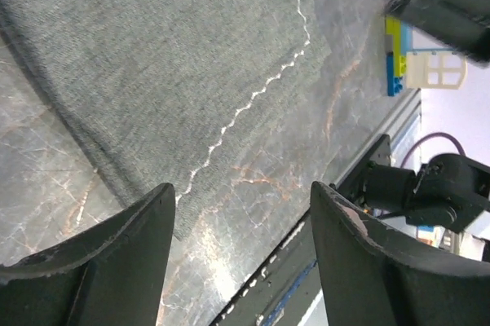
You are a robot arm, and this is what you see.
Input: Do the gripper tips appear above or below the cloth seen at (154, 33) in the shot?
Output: The gripper tips appear below the cloth seen at (154, 33) in the shot.
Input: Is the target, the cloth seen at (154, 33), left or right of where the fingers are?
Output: Left for the cloth seen at (154, 33).
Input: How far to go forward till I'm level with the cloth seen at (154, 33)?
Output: I'd say 0.107m.
